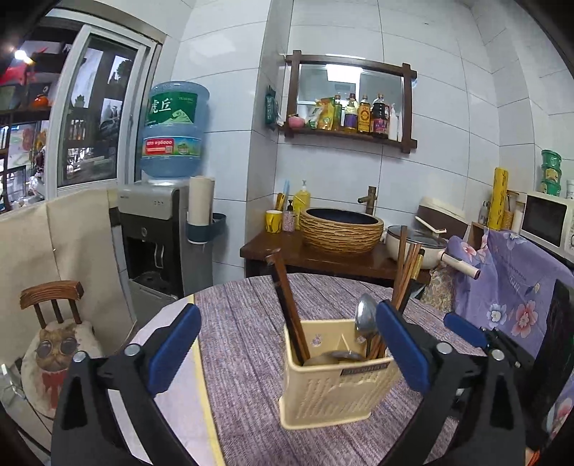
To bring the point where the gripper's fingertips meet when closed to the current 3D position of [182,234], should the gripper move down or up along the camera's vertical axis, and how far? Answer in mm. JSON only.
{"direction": "up", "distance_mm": 55}

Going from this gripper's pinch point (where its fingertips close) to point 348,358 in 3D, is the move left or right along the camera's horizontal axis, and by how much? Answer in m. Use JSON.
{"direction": "right", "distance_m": 0.060}

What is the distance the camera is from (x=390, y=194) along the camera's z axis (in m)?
1.120

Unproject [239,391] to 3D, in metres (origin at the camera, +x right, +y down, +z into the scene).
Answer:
(-0.073, 0.229, 0.271)

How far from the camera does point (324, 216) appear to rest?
3.570ft

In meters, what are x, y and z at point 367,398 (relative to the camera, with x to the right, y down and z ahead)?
(0.098, 0.193, 0.205)

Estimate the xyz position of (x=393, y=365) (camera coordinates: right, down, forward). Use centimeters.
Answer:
(10.9, 12.9, 18.1)

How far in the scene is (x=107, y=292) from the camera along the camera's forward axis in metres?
0.678

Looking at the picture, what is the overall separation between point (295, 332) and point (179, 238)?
2.093 feet

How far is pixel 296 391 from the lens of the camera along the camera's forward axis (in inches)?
7.11

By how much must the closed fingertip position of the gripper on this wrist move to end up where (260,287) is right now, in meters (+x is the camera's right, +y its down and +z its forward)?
(-0.075, 0.093, 0.459)

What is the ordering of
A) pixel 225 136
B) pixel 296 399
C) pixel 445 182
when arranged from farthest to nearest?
pixel 445 182
pixel 225 136
pixel 296 399

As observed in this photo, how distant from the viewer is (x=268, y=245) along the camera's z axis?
0.949 m

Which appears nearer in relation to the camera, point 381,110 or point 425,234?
point 425,234

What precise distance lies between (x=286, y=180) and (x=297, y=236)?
0.337 metres

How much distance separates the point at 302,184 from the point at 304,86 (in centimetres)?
59.6

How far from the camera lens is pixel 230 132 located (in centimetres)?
81.2

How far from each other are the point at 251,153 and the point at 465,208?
49.99 inches

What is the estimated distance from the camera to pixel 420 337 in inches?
2.87

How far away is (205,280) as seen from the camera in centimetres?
95.1

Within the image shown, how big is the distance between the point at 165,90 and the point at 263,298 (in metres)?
0.786

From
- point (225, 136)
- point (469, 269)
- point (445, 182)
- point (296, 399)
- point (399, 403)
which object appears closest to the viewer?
point (296, 399)

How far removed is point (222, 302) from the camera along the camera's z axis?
19.65 inches

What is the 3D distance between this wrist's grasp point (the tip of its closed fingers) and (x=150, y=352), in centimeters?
8.5

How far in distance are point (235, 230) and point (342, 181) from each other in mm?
637

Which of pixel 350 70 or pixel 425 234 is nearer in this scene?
pixel 425 234

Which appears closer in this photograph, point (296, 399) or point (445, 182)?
point (296, 399)
